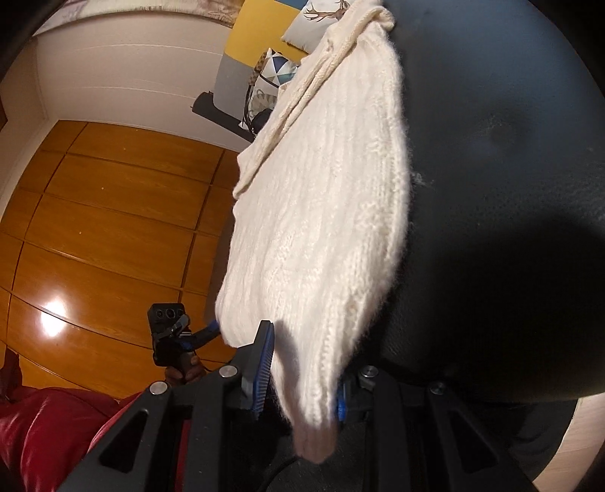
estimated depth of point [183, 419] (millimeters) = 63
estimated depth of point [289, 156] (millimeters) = 254
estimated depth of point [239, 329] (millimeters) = 253
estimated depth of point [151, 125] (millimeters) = 1287
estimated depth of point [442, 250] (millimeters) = 73
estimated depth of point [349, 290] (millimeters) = 93
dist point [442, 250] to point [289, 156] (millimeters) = 227
